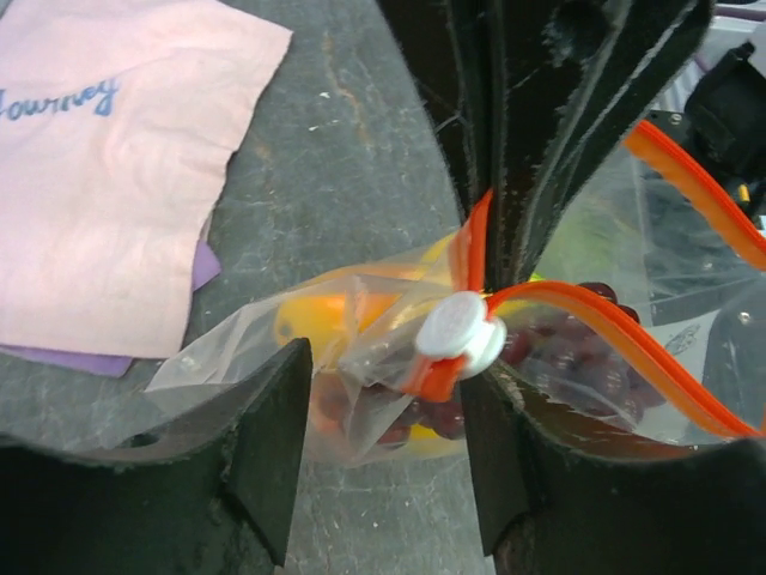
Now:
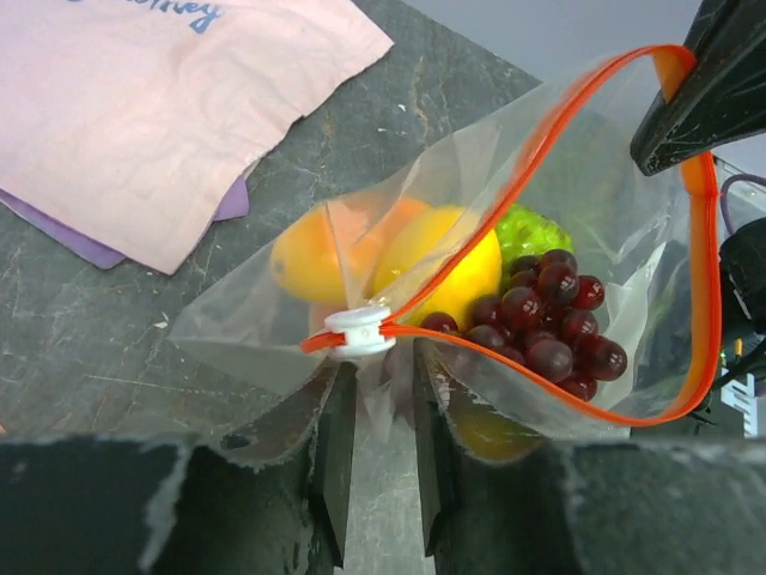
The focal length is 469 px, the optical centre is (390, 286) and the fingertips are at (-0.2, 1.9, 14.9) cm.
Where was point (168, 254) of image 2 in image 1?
[167, 339]
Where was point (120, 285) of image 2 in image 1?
[139, 384]
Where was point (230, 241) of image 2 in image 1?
[216, 303]
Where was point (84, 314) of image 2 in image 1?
[120, 422]
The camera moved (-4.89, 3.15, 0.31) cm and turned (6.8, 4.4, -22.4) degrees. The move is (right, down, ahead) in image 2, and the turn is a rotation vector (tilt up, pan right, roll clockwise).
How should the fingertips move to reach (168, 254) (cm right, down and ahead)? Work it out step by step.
Same point in image 1: (167, 339)
Lens distortion: small
Without the rotation = (167, 339) rotated by (-6.8, -4.4, 22.4) degrees = (105, 297)
Disparity in x = 105 - 168 = -63 px
Pixels from centre = 105 - 390 = -285 px
Depth = (focal length × move right - pixels from centre × move ahead) / disparity = (469 × (-4.89) - (-285) × 0.31) / (-63) = (-2293.41 - (-88.35)) / (-63) = -2205.06 / (-63) = 35.0 cm
Right of the camera ≈ -16.7 cm
Down from the camera ≈ -2.4 cm
From the fingertips = (right, down, depth) - fingertips = (-16.7, -2.4, 35.0) - (-0.2, 1.9, 14.9) = (-16.5, -4.3, 20.1) cm
Between the fingers? no
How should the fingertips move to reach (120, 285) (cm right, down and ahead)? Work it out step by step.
Same point in image 1: (139, 384)
Lens distortion: small
Without the rotation = (139, 384) rotated by (-6.8, -4.4, 22.4) degrees = (54, 329)
Disparity in x = 54 - 120 = -66 px
Pixels from centre = 54 - 390 = -336 px
Depth = (focal length × move right - pixels from centre × move ahead) / disparity = (469 × (-4.89) - (-336) × 0.31) / (-66) = (-2293.41 - (-104.16)) / (-66) = -2189.25 / (-66) = 33.2 cm
Right of the camera ≈ -19.3 cm
Down from the camera ≈ -0.1 cm
From the fingertips = (right, down, depth) - fingertips = (-19.3, -0.1, 33.2) - (-0.2, 1.9, 14.9) = (-19.1, -2.0, 18.3) cm
Between the fingers? no
